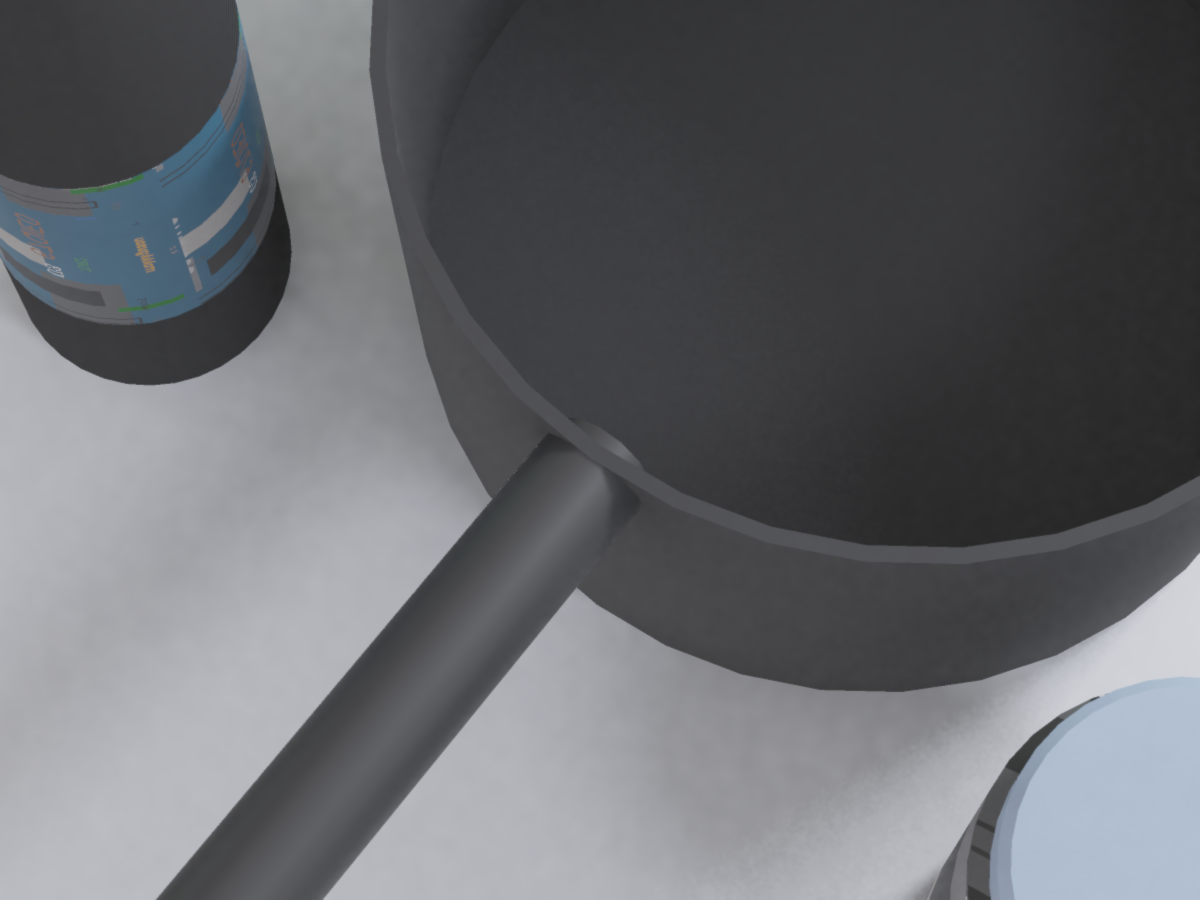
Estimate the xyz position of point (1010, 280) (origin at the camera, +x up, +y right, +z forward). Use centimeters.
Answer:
(3.7, 8.9, 71.3)

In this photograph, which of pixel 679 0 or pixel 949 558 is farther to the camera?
pixel 679 0

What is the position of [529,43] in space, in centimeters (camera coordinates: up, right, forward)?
(9.0, -1.6, 72.8)

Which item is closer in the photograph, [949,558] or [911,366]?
[949,558]

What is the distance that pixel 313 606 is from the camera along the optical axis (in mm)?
695

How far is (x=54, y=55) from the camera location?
560 millimetres

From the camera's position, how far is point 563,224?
0.716 m

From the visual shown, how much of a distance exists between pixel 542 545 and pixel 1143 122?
0.214 metres

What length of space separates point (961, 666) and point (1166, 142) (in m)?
0.132

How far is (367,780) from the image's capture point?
0.556 metres

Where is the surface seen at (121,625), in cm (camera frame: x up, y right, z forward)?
(-3.7, -10.0, 69.3)

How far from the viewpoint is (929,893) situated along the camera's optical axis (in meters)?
0.651

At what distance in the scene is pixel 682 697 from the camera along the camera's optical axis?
690 mm

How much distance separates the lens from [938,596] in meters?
0.604

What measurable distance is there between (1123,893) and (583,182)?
0.237 metres

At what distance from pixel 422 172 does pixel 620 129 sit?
0.174ft

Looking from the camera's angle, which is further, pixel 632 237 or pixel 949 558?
pixel 632 237

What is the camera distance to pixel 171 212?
0.622 m

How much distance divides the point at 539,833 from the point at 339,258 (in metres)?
0.133

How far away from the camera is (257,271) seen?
2.244ft

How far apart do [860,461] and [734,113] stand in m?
0.084
